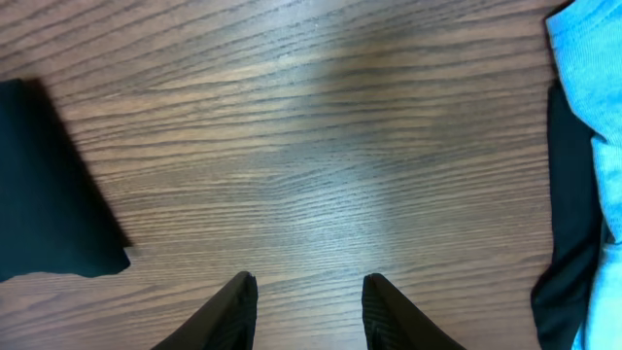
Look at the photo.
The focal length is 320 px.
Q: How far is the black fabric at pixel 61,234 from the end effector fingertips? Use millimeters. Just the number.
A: 231
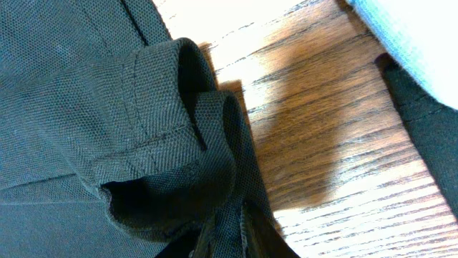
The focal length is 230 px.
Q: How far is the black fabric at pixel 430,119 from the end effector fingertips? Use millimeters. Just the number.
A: 77
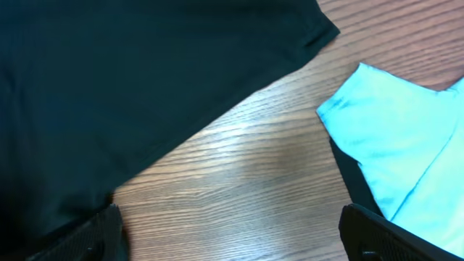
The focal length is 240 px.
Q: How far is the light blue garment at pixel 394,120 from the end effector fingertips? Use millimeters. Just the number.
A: 235
